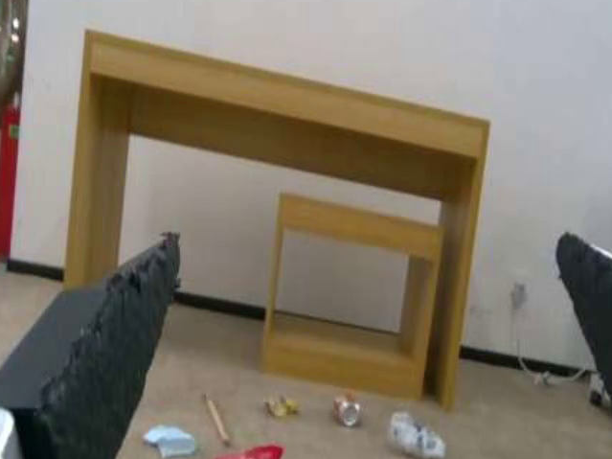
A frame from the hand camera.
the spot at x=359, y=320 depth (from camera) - 2.15 m.
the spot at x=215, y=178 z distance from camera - 2.15 m.
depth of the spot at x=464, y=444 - 1.33 m.
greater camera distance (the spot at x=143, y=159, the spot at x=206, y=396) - The spot at x=143, y=159.
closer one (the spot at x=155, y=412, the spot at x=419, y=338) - The spot at x=155, y=412.
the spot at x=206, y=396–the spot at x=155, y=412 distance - 0.15 m.
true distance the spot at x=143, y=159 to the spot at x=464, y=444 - 1.63 m.
